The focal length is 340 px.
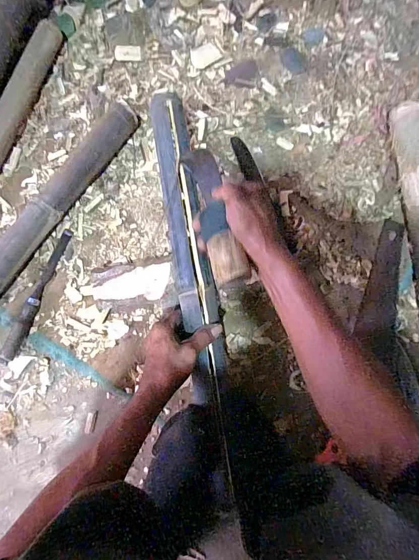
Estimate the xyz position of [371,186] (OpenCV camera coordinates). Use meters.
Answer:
(0.299, -0.175, 0.670)

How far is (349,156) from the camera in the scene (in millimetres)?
687

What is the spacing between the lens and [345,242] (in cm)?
64.6

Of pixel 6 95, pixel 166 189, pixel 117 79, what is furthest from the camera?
pixel 117 79

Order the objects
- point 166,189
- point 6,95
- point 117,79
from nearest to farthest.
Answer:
1. point 166,189
2. point 6,95
3. point 117,79

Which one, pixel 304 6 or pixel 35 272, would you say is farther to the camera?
pixel 304 6

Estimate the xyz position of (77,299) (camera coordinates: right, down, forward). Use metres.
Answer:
(-0.235, 0.035, 0.583)

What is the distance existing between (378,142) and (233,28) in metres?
0.376

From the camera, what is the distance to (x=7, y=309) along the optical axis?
1.823ft

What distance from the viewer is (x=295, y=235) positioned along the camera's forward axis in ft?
2.085

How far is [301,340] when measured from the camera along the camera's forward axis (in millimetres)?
388

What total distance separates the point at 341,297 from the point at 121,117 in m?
0.504

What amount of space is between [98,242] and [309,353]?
41.3 centimetres

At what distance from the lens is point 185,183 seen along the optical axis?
52.7cm

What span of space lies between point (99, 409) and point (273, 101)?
0.668 meters

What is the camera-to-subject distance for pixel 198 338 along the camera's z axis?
1.607 ft

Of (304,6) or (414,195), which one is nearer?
(414,195)

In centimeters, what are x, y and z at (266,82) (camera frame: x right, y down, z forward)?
(11.1, -40.0, 70.2)

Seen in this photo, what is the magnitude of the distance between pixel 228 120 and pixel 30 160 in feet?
1.291

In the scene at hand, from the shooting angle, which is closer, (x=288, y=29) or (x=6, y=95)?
(x=6, y=95)

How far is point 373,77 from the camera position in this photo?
2.365 ft

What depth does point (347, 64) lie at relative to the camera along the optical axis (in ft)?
2.372

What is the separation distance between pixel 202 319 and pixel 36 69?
0.577 m
